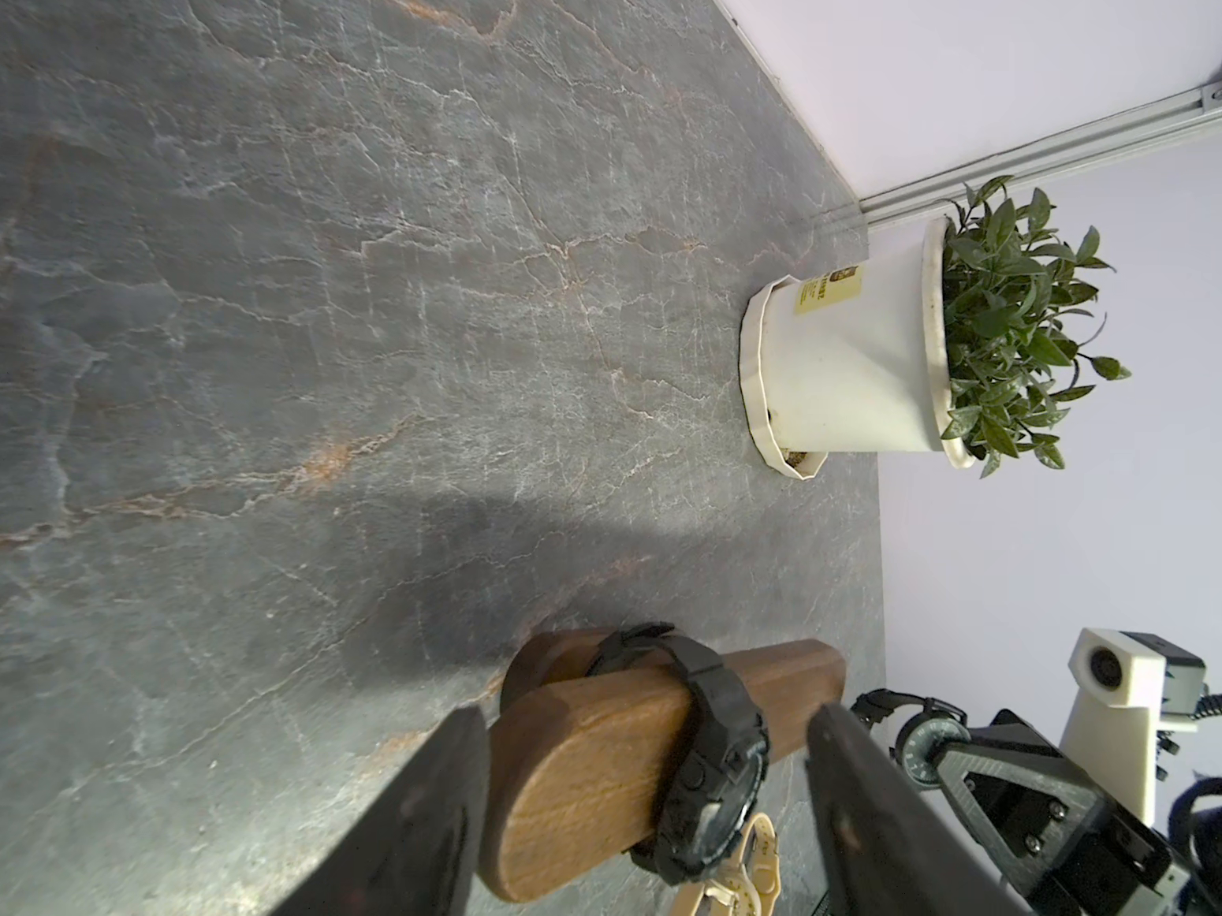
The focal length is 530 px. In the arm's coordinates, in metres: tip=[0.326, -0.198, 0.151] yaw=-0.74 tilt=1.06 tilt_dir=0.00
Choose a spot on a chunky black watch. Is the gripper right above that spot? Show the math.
Chunky black watch: at (722, 769)
Spot straight below the gripper: (315, 645)
Offset right in the picture ≈ 0.085 m
Offset up in the picture ≈ -0.038 m
Picture right, in the arm's axes = (cos(yaw), sin(yaw)) = (cos(-0.74), sin(-0.74)) = (0.738, -0.674)
Picture up, in the arm's axes = (-sin(yaw), cos(yaw)) = (0.674, 0.738)
Move = offset right × picture right + offset up × picture up = 0.085 × (0.738, -0.674) + (-0.038) × (0.674, 0.738) = (0.037, -0.085) m
Target = tip + move = (0.326, -0.198) + (0.037, -0.085) = (0.363, -0.283) m
Length of the move = √(0.037² + (-0.085)²) = 0.093 m
Lined up (within 0.02 m)? 0.093 ≥ 0.02, so no
